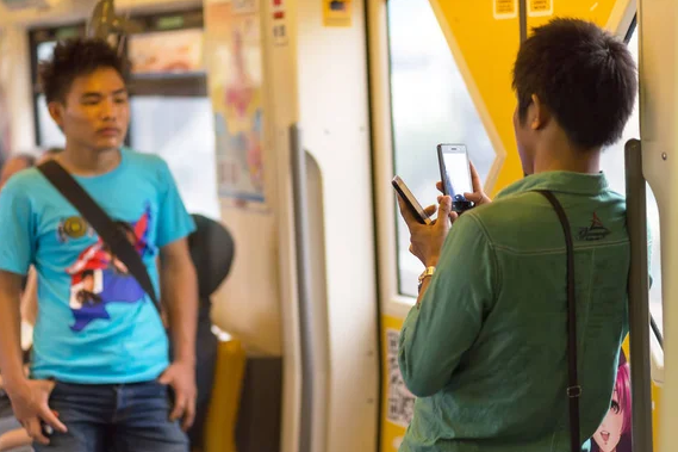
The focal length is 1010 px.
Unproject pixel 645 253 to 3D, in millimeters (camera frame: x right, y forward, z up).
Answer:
(588, 1954, -53)

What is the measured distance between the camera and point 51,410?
2.93m

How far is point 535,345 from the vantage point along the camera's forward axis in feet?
6.11

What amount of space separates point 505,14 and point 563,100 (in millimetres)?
1144

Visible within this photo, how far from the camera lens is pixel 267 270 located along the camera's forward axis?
150 inches

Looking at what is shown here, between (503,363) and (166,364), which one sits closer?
(503,363)

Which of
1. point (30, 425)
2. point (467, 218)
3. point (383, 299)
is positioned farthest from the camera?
point (383, 299)

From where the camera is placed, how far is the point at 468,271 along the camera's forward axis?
179cm

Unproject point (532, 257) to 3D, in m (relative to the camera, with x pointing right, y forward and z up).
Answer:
(0.35, 1.82, -0.06)

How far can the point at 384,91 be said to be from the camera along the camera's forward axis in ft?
11.6

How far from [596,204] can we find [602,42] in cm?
30

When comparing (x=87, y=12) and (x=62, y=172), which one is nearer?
(x=62, y=172)

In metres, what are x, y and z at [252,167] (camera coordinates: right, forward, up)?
(-0.33, 3.83, 0.22)

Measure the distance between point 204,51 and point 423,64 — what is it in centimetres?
111

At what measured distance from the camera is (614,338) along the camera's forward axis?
6.49ft

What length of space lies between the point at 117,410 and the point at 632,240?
5.48 feet

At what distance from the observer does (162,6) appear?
4.19 m

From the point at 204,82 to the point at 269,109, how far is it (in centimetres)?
63

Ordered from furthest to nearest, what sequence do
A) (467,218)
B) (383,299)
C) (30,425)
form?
(383,299) → (30,425) → (467,218)

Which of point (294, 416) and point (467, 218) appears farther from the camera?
point (294, 416)

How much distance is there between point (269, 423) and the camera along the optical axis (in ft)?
12.6

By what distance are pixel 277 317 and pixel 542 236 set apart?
2.09 m

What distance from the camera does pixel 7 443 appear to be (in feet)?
12.0
